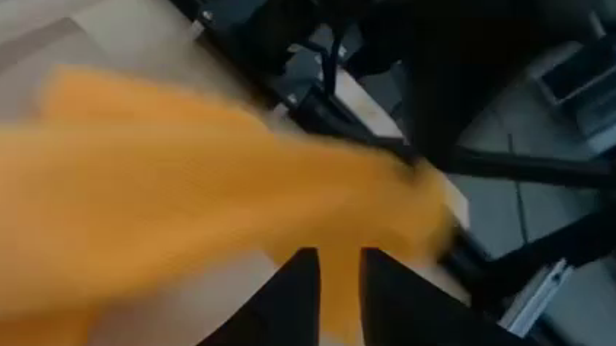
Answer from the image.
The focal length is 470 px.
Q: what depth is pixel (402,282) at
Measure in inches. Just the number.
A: 3
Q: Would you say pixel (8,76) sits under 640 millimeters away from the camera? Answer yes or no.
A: Yes.
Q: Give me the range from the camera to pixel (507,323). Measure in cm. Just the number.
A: 47
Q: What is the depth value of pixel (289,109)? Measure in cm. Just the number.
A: 45
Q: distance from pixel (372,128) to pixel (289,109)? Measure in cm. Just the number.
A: 14
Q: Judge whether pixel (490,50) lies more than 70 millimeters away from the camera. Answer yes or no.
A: Yes.
